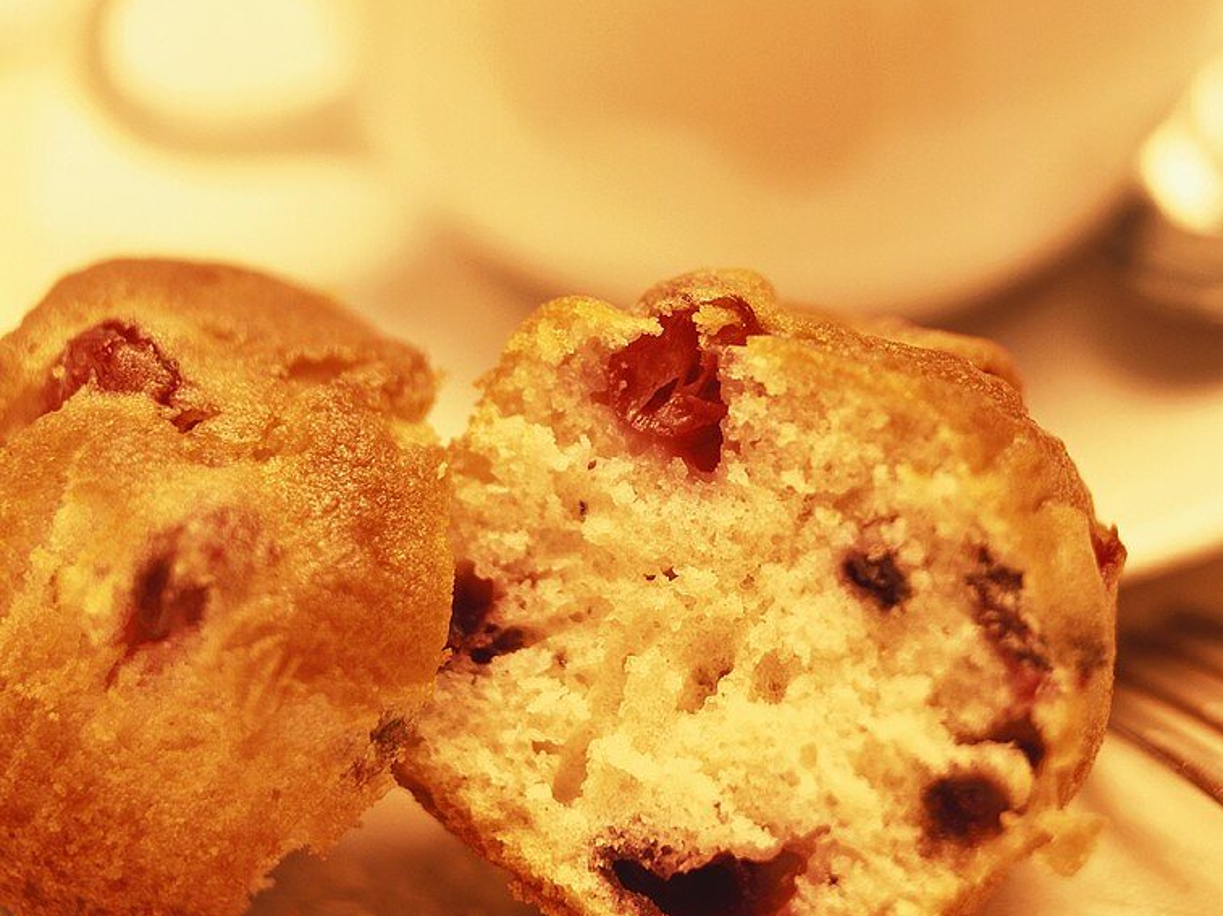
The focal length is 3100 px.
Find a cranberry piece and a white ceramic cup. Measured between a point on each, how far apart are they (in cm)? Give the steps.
Cranberry piece: at (711, 892), depth: about 24.1 cm
White ceramic cup: at (766, 60), depth: about 28.5 cm
Difference in the image plane: about 6.8 cm
Depth difference = 28.5 - 24.1 = 4.4 cm
Distance = sqrt(difference in the image plane^2 + depth difference^2) = sqrt(6.8^2 + 4.4^2) = 8.1 cm
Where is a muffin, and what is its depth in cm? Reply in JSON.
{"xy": [761, 647], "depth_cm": 24.2}
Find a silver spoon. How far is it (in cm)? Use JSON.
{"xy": [1220, 215], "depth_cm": 32.2}
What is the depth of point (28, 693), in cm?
23.8
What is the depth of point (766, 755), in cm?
24.1
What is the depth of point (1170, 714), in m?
0.262
